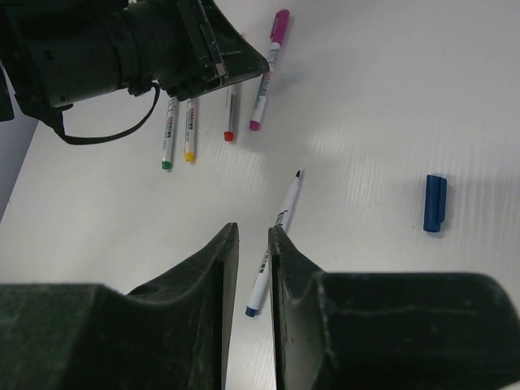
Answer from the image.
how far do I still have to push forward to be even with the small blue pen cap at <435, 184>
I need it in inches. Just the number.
2.6
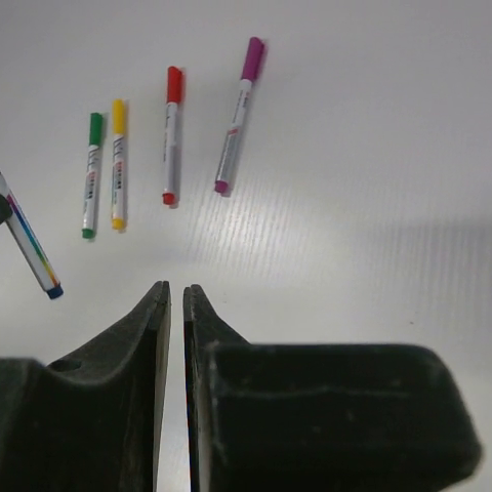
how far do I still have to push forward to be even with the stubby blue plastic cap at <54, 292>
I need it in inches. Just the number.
1.7
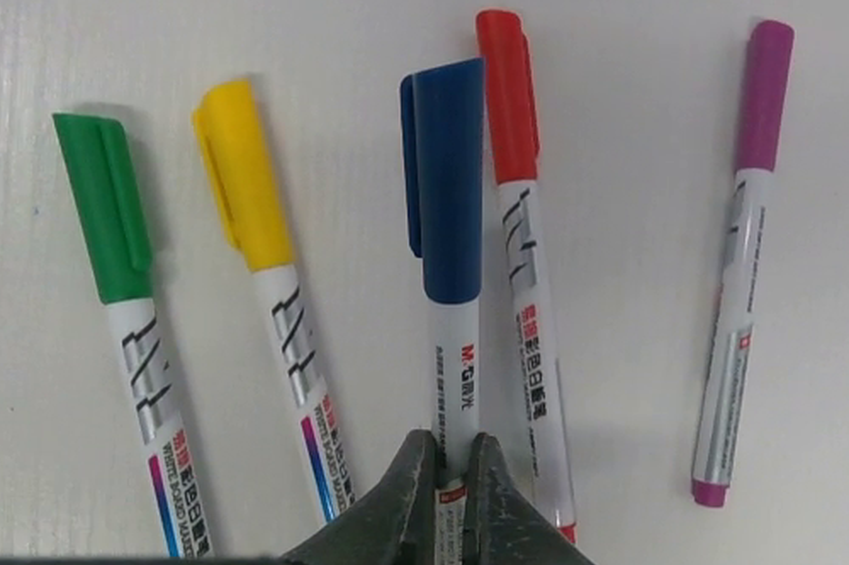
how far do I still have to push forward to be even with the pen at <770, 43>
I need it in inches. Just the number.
4.5
